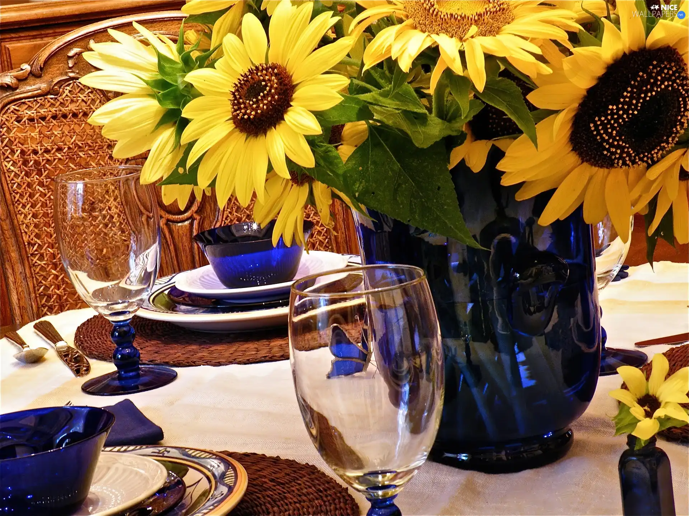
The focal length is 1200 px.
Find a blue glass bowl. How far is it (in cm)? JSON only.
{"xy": [250, 254], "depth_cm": 119.8}
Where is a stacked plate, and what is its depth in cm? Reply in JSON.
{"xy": [230, 302], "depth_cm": 120.3}
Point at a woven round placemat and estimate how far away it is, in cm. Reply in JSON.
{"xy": [184, 344], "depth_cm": 115.4}
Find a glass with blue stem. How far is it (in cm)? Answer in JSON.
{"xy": [112, 262], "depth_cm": 105.2}
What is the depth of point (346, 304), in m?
0.71
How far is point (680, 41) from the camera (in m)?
0.75
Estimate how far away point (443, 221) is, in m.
0.76
